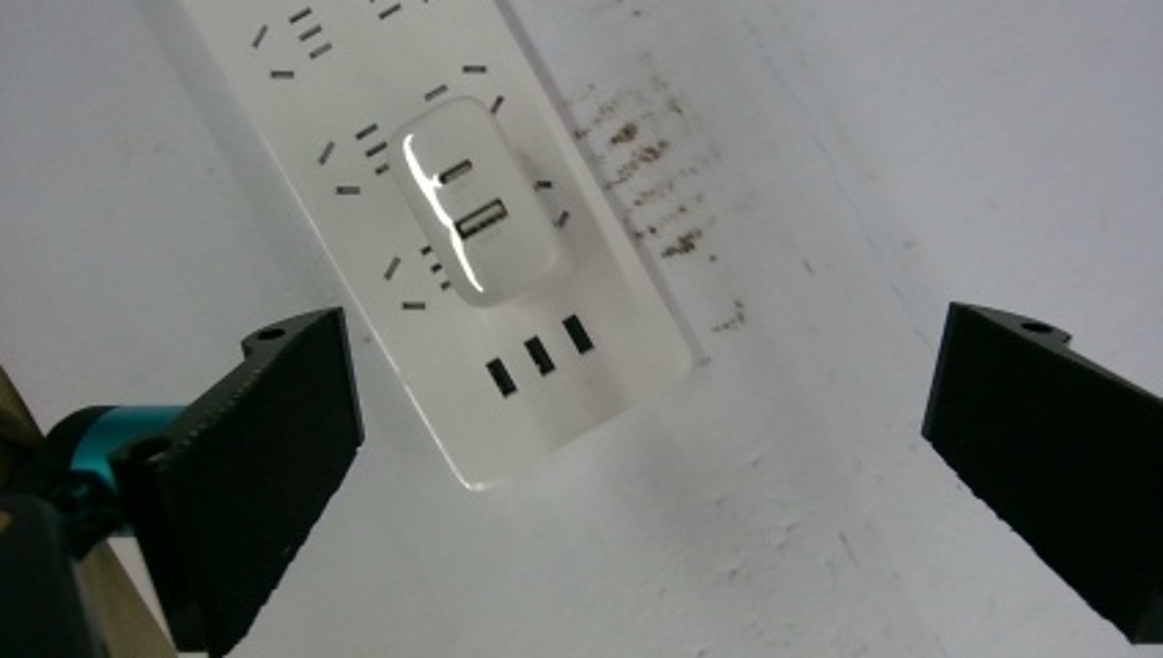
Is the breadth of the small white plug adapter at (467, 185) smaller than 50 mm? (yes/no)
yes
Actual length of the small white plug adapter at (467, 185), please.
63 mm.
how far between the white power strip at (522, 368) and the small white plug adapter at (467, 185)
I get 59 mm.
